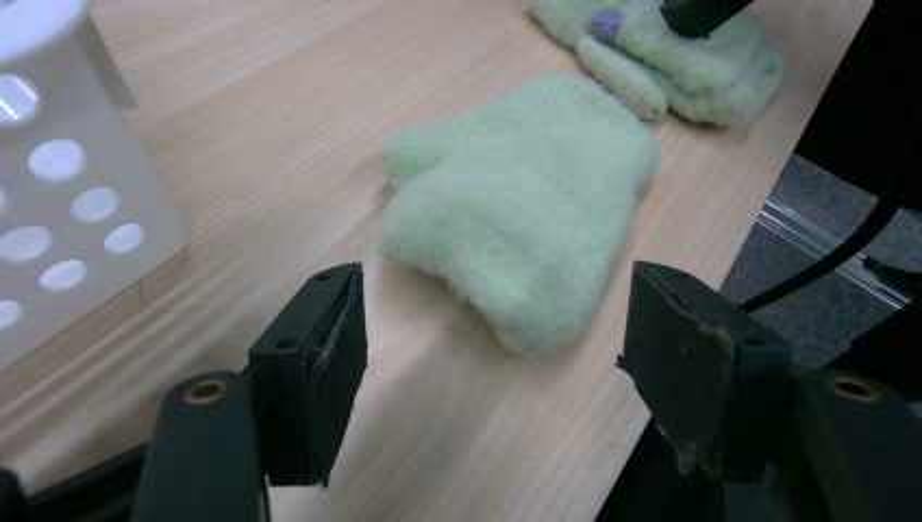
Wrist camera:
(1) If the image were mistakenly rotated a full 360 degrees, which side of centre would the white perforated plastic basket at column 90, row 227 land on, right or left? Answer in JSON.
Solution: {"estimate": "left"}
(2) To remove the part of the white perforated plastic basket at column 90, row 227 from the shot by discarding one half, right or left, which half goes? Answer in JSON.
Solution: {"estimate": "left"}
